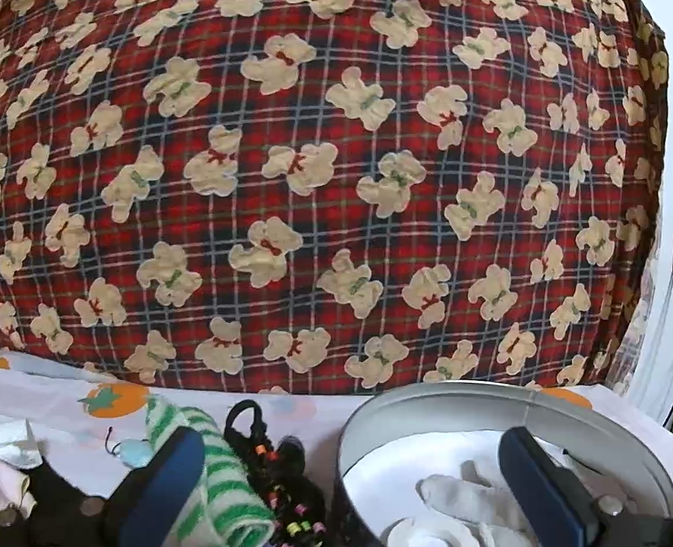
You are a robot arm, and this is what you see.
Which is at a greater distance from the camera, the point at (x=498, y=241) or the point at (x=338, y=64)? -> point at (x=498, y=241)
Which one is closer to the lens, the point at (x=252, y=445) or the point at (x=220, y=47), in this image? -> point at (x=252, y=445)
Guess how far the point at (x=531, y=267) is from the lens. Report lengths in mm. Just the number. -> 423
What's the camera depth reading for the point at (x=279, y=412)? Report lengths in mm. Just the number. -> 372
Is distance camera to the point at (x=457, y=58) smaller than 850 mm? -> yes
